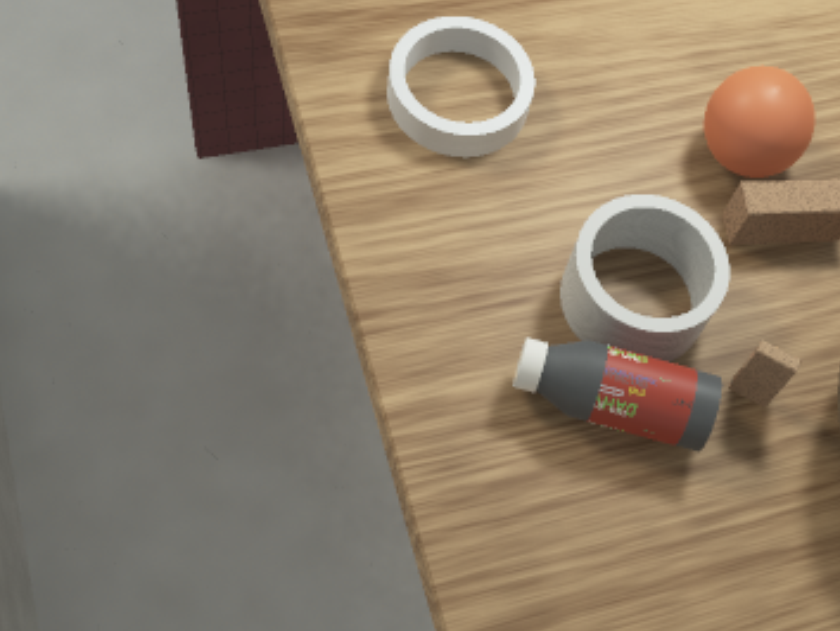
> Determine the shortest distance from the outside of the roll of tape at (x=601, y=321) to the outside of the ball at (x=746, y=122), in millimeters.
61
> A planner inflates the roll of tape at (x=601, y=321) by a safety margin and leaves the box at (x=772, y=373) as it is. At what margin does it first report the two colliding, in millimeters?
32
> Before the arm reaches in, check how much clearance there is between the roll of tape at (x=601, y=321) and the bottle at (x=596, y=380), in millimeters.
6
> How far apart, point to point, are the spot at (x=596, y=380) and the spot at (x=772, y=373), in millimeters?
108
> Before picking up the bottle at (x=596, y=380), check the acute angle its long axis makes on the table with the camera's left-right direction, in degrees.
14
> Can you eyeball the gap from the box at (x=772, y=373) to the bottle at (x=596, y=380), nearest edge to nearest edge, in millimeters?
17
